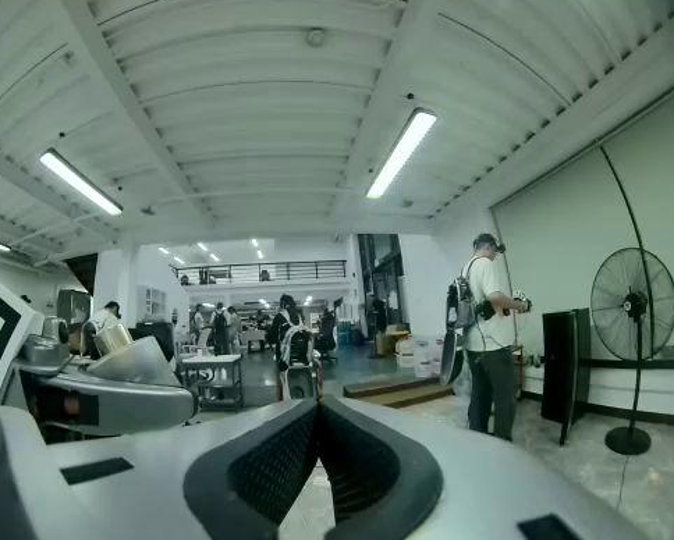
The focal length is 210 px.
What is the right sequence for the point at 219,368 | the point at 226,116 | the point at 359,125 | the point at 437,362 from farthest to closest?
1. the point at 437,362
2. the point at 219,368
3. the point at 359,125
4. the point at 226,116

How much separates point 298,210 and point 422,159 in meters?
1.84

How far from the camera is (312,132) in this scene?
5.934 ft

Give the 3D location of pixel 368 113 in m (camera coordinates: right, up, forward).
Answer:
(0.284, 1.323, 1.587)

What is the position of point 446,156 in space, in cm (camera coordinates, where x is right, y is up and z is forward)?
(127.5, 132.7, 220.9)

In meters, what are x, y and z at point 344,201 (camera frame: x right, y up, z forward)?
(0.109, 0.919, 2.767)

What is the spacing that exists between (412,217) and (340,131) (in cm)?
232.8

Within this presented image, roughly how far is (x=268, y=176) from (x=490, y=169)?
283.5 centimetres

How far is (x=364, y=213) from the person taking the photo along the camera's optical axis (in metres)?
3.46

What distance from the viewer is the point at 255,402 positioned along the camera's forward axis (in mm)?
2519

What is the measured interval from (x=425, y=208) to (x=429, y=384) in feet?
9.18

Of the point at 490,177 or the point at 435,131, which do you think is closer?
the point at 435,131

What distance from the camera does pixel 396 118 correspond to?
5.612ft

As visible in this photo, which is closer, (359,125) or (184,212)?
(359,125)

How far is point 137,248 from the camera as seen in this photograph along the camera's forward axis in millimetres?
2667

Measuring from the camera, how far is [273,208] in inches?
116.44

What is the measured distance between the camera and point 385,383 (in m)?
2.78

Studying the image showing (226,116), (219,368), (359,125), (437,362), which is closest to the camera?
(226,116)

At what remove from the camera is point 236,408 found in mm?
2242

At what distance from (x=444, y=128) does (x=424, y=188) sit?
1.08 metres

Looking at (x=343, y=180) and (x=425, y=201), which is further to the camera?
(x=425, y=201)

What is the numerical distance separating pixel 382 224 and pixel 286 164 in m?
1.96

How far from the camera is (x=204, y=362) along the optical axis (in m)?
2.17
